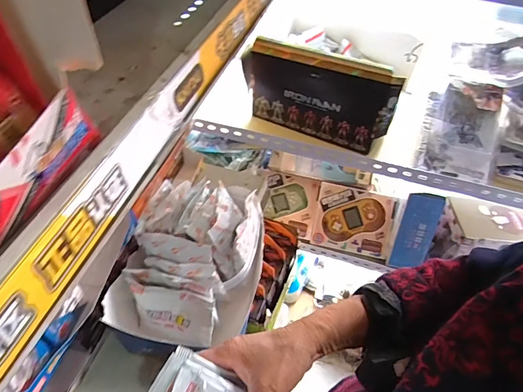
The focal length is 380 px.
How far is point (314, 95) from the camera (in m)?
0.629
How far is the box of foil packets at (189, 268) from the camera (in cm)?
50.9
